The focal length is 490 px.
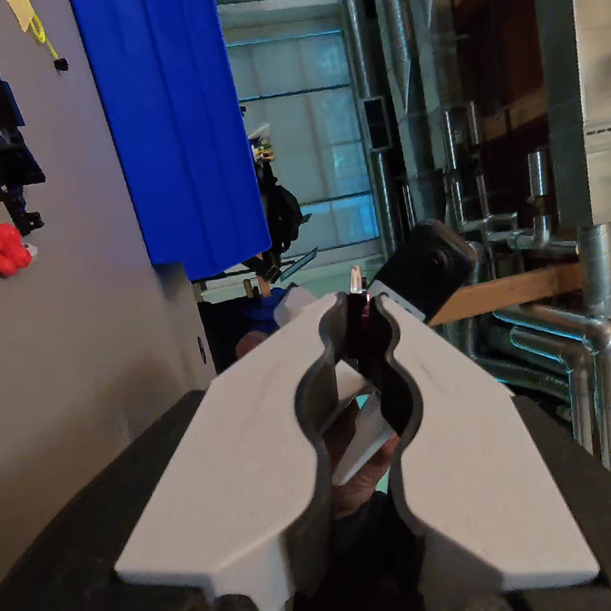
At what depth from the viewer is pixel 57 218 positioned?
0.836ft

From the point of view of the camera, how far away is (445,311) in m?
3.096

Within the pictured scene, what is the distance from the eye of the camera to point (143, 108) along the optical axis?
424 millimetres

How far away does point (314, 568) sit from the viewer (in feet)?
0.232

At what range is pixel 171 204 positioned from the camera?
438 millimetres

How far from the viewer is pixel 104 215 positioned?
33.9 cm

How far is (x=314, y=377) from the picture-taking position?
100 millimetres

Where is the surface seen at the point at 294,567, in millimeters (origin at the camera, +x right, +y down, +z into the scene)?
(-1, 37, 67)

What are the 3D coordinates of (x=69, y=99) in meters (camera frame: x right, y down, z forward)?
(-0.138, -0.121, 0.332)

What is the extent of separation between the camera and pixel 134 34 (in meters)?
0.414

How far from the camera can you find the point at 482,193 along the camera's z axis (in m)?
4.451
